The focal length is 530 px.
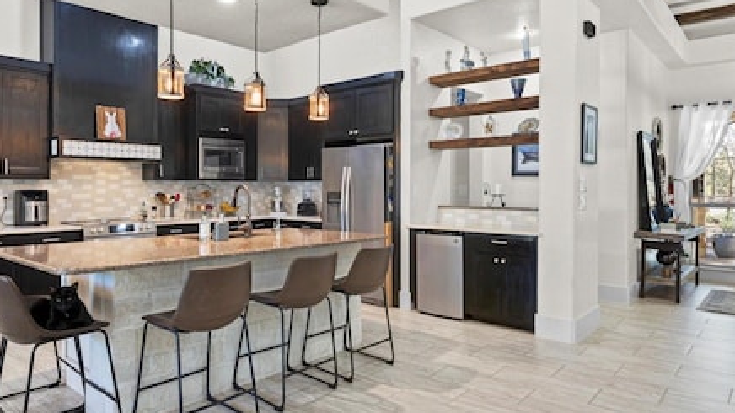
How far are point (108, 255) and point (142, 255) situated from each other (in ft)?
0.59

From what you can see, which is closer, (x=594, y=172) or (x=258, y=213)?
(x=594, y=172)

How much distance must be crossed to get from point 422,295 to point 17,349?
3567mm

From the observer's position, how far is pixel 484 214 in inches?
209

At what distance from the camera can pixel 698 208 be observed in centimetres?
795

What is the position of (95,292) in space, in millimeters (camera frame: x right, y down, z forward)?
(-1492, 471, 2763)

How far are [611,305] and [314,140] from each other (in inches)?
149

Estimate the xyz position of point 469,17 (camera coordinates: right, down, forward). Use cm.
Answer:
(102, -193, 541)

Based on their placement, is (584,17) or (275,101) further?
(275,101)

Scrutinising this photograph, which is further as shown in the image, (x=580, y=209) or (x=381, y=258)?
(x=580, y=209)

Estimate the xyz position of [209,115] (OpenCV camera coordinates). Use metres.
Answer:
(-1.88, -1.08, 6.05)

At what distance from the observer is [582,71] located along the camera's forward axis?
4630 millimetres

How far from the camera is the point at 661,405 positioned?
332cm

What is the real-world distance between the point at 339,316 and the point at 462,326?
54.1 inches

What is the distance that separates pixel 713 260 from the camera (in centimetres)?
787

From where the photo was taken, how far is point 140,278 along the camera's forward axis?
278 centimetres

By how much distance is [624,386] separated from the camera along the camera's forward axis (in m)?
3.59

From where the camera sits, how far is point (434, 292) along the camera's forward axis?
5.25m

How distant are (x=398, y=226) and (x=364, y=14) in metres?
2.22

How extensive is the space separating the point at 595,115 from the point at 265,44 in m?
3.16

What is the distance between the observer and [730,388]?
3.65 metres

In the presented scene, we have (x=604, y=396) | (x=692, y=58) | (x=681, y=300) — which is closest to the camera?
(x=604, y=396)

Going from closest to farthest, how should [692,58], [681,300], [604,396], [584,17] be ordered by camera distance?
1. [604,396]
2. [584,17]
3. [681,300]
4. [692,58]
